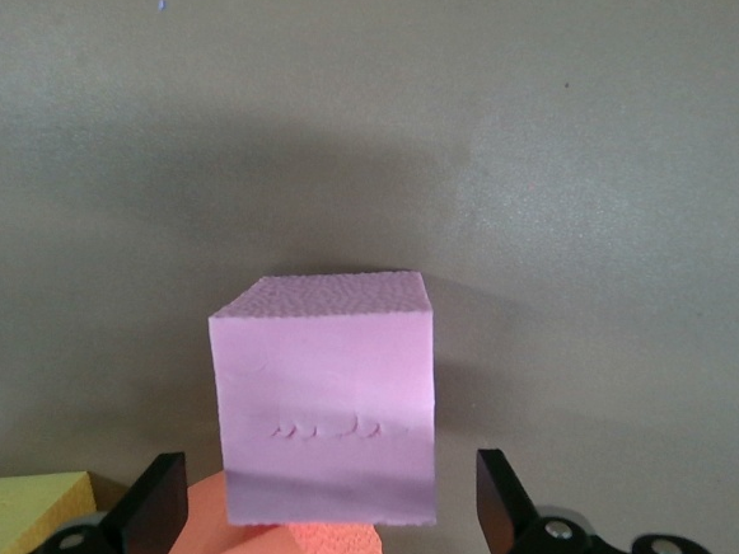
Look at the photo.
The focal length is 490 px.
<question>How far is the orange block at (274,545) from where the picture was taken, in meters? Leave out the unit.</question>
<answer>0.142</answer>
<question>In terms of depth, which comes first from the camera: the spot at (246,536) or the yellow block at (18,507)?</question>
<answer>spot at (246,536)</answer>
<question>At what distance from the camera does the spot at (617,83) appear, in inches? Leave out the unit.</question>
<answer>6.6</answer>
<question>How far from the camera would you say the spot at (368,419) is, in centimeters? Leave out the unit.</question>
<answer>13.3</answer>
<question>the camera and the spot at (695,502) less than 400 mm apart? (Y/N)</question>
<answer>Y.</answer>
